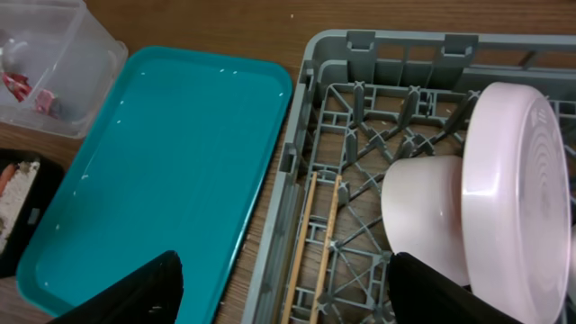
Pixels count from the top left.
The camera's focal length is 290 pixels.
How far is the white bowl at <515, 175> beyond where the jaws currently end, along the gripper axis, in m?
0.069
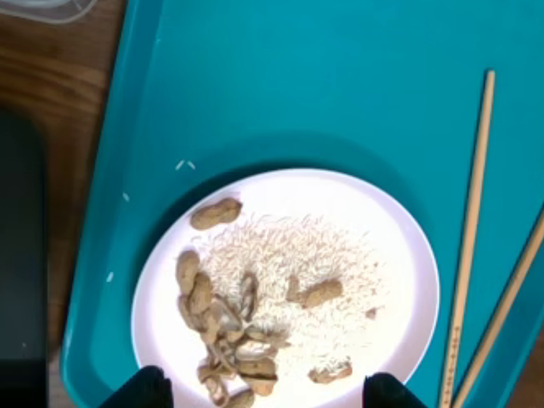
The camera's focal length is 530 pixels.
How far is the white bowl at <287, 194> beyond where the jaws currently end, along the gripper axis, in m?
0.210
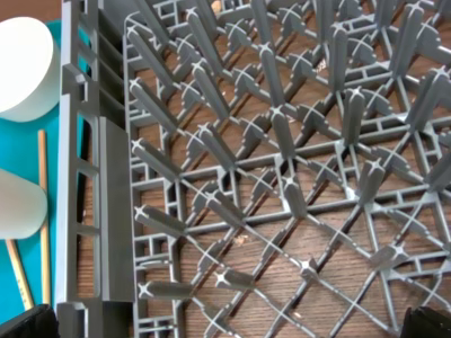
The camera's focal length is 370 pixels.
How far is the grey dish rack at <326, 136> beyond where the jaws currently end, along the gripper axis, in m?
0.245
